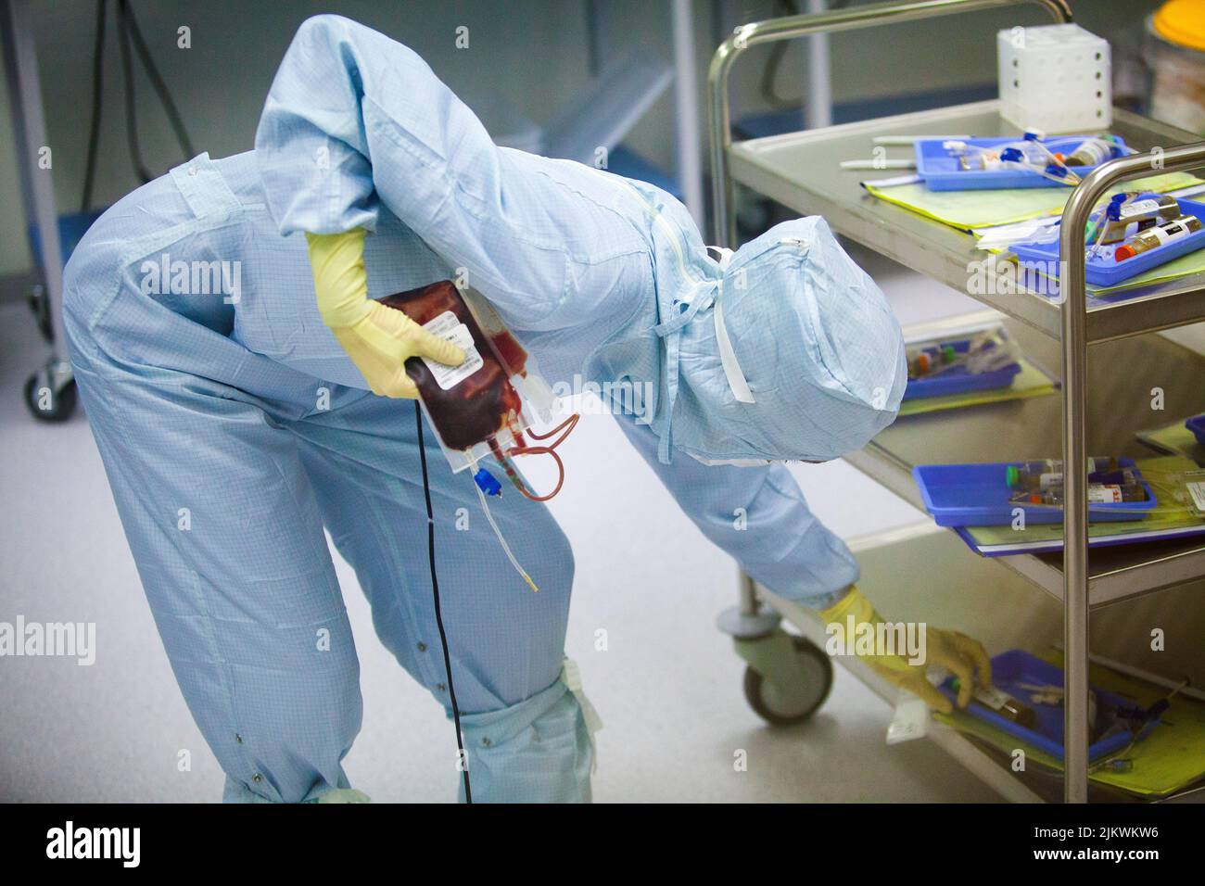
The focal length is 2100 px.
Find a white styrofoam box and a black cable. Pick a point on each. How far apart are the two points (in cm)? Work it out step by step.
White styrofoam box: at (1055, 79), depth ≈ 267.1 cm
Black cable: at (437, 592), depth ≈ 235.2 cm
Difference across the image ≈ 98.8 cm
Depth difference = 267.1 - 235.2 = 31.9 cm
Total distance = √(difference across the image² + depth difference²) = √(98.8² + 31.9²) = 103.8 cm
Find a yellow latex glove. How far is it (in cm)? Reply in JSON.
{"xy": [934, 653], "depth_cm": 254.5}
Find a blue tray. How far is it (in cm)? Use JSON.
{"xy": [995, 492], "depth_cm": 238.9}
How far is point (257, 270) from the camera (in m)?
2.112
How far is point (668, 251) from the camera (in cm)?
217.3
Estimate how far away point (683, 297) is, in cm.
215.3
